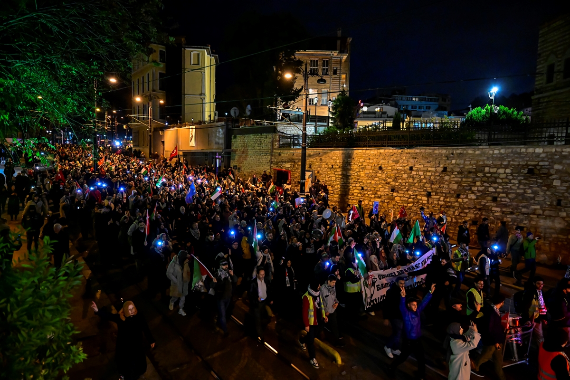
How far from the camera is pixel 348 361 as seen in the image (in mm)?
5723

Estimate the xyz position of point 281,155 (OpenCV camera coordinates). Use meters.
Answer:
(-0.22, -2.44, 23.50)

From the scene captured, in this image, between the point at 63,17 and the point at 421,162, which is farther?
the point at 421,162

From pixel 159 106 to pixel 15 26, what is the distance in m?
39.9

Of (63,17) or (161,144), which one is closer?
(63,17)

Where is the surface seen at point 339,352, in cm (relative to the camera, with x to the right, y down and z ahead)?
(97, 288, 596)

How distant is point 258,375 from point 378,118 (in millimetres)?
43662

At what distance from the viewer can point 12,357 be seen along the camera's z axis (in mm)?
2260

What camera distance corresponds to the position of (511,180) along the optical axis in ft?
41.5

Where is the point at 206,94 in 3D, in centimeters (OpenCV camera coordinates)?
(-953, -1161, 4078)

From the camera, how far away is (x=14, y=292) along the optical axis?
241 cm

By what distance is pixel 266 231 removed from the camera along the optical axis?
962 cm

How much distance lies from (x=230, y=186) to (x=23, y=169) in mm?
8937

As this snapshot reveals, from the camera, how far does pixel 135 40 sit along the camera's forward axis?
264 inches

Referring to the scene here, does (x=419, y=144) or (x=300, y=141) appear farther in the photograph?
(x=300, y=141)

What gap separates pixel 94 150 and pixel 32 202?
4.08m

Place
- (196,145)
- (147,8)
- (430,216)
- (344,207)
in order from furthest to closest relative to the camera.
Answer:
(196,145) > (344,207) > (430,216) > (147,8)

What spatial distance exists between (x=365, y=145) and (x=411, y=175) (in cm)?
339

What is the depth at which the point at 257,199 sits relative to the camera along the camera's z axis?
49.4 ft

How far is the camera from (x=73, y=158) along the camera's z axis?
89.2ft

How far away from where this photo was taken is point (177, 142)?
35281mm

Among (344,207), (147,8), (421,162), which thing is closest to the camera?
(147,8)

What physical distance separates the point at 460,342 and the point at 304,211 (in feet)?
28.0
